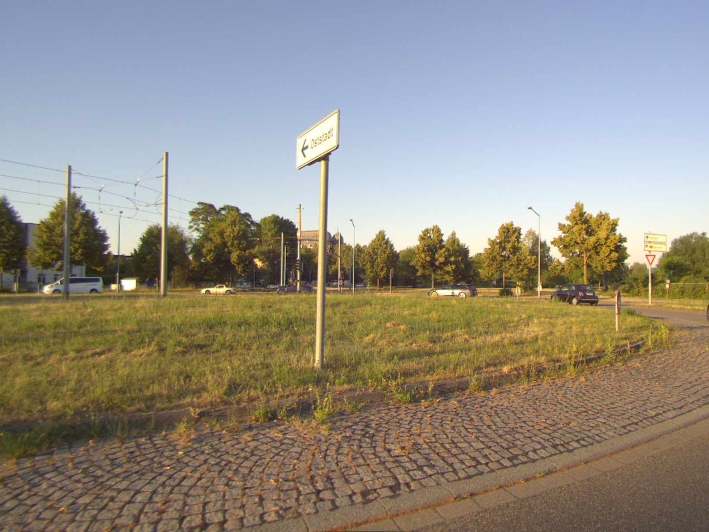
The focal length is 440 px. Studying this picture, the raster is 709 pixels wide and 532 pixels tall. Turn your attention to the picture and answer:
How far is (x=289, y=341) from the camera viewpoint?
294 inches

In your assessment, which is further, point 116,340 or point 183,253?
point 183,253

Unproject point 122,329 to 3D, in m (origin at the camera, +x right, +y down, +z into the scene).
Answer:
(-4.20, 1.11, 8.07)

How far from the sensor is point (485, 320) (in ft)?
37.6

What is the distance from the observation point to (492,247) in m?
53.8

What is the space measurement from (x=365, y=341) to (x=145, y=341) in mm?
3589

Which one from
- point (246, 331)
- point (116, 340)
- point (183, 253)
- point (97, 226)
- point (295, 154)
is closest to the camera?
point (295, 154)

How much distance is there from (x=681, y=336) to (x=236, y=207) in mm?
67305

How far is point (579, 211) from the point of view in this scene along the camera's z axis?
4956cm

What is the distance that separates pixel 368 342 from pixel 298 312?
4.76m

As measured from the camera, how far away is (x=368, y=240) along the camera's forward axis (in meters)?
74.4

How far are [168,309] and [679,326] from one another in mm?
14558

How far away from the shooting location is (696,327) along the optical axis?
12093 millimetres

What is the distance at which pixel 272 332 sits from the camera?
27.7ft

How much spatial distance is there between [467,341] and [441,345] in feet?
1.50

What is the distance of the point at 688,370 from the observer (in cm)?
633

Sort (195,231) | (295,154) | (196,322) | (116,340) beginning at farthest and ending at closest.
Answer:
(195,231), (196,322), (116,340), (295,154)

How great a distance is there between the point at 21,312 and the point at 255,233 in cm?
5549

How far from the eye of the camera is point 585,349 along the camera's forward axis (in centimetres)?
741

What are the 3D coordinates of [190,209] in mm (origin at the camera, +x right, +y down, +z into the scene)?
(-25964, -8700, 70330)

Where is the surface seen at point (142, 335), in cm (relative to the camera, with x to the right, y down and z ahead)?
(-360, 115, 757)

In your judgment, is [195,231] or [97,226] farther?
[195,231]

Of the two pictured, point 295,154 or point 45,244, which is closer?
point 295,154
